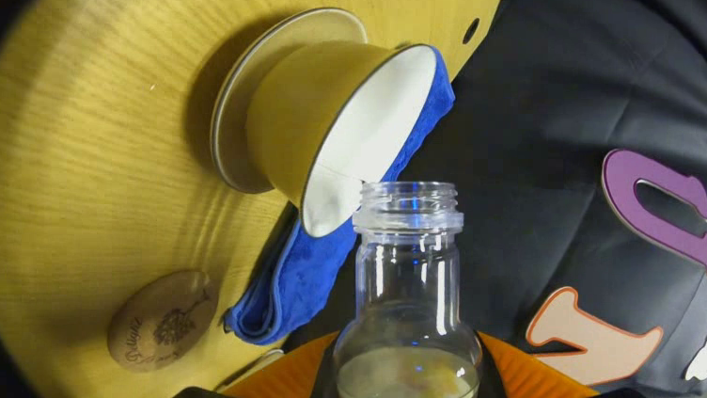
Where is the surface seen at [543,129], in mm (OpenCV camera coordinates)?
(328, -144, 436)

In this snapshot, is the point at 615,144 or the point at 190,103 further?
the point at 615,144

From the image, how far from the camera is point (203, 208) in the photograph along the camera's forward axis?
171mm

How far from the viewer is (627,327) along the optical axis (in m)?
0.290

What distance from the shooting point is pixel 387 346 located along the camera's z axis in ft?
0.296

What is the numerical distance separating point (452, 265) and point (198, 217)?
0.497 feet

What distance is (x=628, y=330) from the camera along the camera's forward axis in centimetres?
28.8

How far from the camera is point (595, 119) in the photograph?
0.392 metres

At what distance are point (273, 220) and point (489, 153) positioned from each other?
0.372m

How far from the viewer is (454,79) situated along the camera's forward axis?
0.509 meters

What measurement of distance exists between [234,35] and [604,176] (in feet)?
1.714

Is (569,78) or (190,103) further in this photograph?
(569,78)

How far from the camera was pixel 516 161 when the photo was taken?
1.423 ft

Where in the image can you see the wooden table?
(93, 140)

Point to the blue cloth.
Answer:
[300, 272]

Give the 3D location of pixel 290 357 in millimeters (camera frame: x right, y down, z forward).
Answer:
(-30, 75, 110)

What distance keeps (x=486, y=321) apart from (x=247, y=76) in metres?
0.450

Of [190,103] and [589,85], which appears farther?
[589,85]

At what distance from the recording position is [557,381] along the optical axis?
0.067 metres
